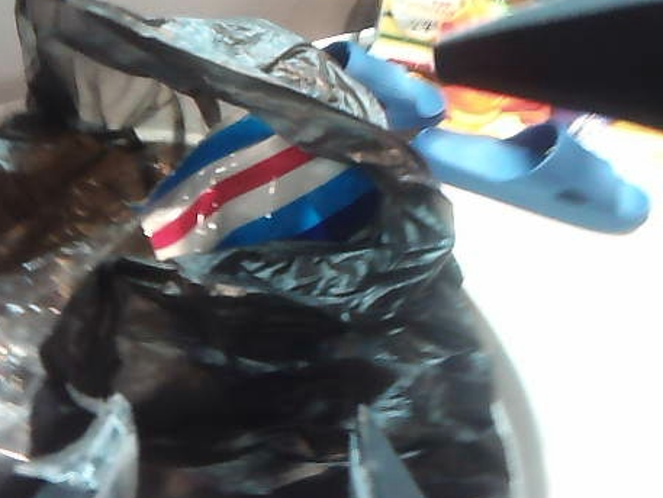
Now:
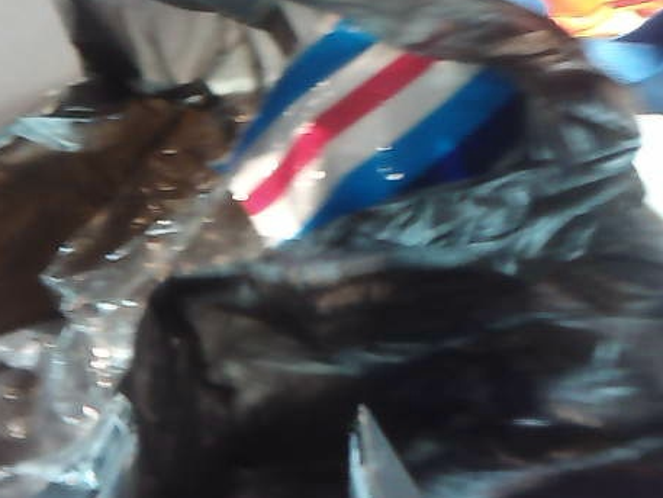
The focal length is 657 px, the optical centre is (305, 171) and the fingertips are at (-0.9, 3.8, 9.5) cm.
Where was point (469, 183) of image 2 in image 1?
[327, 250]
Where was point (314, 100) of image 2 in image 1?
[220, 168]
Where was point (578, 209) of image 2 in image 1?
[397, 284]
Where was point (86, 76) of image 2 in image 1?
[31, 108]
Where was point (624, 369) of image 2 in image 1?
[406, 402]
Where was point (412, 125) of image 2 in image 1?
[292, 199]
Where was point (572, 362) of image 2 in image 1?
[374, 391]
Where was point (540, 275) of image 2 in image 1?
[364, 326]
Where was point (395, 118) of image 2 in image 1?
[280, 192]
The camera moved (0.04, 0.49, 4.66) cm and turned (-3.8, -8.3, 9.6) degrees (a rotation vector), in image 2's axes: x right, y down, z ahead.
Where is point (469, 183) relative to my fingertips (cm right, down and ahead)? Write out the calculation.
In image 1: (327, 250)
Lens distortion: small
With the camera's turn undone = (327, 250) rotated by (3.8, 8.3, -9.6) degrees = (432, 194)
Disparity in x = 432 - 469 = -37 px
Pixels from centre = 432 - 305 = 127 px
Depth = (focal length * move right - pixels from centre * move ahead) / disparity = (657 * 0.04 - 127 * 4.66) / (-37) = (26.28 - 591.82) / (-37) = -565.54 / (-37) = 15.3 cm
Right of the camera = (x - centre x) * depth / focal length = (469 - 305) * 15.3 / 657 = 3.8 cm
Down from the camera = (y - centre y) * depth / focal length = (183 - 171) * 15.3 / 657 = 0.3 cm
From the fingertips = (right, down, depth) - fingertips = (3.8, 0.3, 15.3) - (-0.9, 3.8, 9.5) = (4.7, -3.5, 5.8) cm
If I closed now, would that point be between the fingertips? no
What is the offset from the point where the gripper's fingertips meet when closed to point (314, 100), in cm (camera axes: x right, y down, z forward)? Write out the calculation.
In image 1: (220, 168)
Lens distortion: small
With the camera's turn undone = (220, 168) rotated by (3.8, 8.3, -9.6) degrees = (312, 131)
Disparity in y = 131 - 100 = 31 px
Pixels from centre = 131 - 171 = -40 px
Depth = (focal length * move down - pixels from centre * move ahead) / disparity = (657 * 0.49 - (-40) * 4.66) / 31 = (321.93 - (-186.4)) / 31 = 508.33 / 31 = 16.4 cm
Right of the camera = (x - centre x) * depth / focal length = (314 - 305) * 16.4 / 657 = 0.2 cm
Down from the camera = (y - centre y) * depth / focal length = (100 - 171) * 16.4 / 657 = -1.8 cm
From the fingertips = (right, down, depth) - fingertips = (0.2, -1.8, 16.4) - (-0.9, 3.8, 9.5) = (1.1, -5.6, 6.9) cm
If I closed now, would that point be between the fingertips? no
